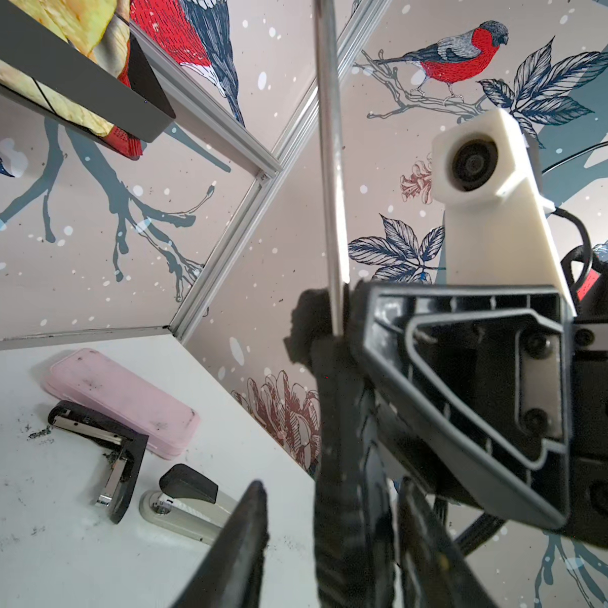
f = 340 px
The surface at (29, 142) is 248 millimetres above the table.
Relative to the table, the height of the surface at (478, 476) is 350 millimetres.
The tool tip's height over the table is 320 millimetres.
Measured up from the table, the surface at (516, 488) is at 353 millimetres.
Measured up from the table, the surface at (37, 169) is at 222 millimetres.
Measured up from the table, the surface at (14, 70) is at 332 millimetres.
